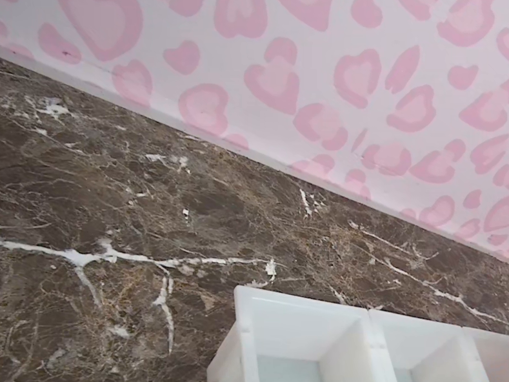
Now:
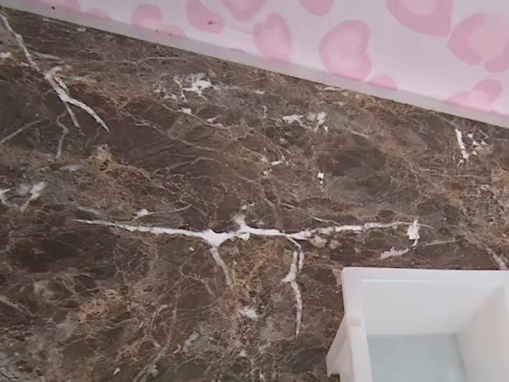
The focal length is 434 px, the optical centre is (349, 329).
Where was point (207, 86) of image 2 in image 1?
[64, 112]
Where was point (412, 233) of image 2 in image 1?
[270, 269]
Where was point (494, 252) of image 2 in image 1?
[335, 290]
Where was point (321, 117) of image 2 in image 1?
[183, 160]
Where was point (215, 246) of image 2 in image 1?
[79, 266]
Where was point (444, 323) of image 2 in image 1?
[303, 343]
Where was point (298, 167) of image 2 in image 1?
[163, 202]
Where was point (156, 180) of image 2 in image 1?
[8, 195]
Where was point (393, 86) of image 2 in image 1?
[246, 145]
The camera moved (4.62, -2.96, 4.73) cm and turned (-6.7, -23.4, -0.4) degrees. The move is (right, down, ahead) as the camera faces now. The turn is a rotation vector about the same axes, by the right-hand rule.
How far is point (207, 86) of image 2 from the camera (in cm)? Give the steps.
Match in image 1: (64, 112)
Lens distortion: small, but non-square pixels can throw off triangulation
Depth ≈ 41.1 cm
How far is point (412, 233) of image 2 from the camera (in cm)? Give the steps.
Match in image 1: (270, 269)
Lens distortion: small, but non-square pixels can throw off triangulation
Depth ≈ 39.1 cm
